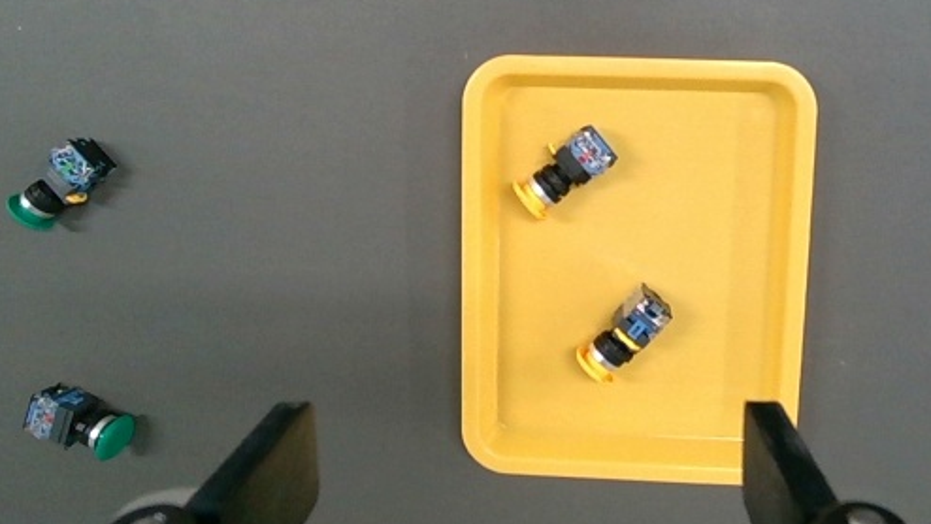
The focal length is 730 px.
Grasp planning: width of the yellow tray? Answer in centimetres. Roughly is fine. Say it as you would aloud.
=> twenty-seven centimetres
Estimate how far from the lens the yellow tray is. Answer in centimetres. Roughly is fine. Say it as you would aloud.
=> fifty-nine centimetres
